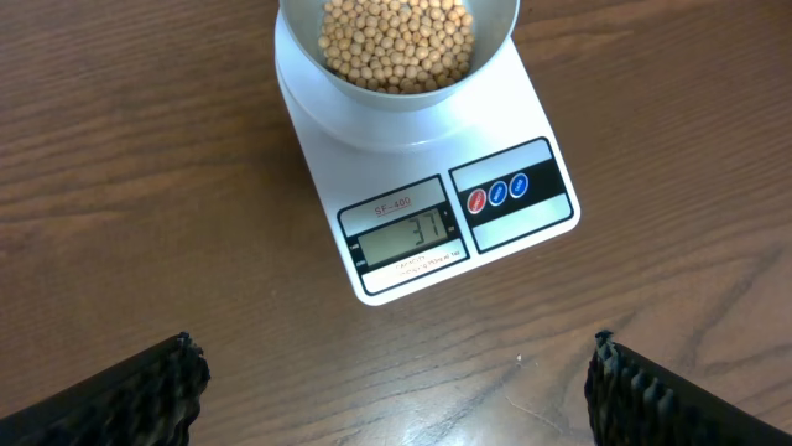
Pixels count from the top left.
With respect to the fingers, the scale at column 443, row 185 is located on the right.
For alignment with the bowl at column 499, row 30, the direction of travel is right.
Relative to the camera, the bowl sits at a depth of 21 cm.
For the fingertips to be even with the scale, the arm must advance 17 cm.
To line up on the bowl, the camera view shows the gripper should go up.
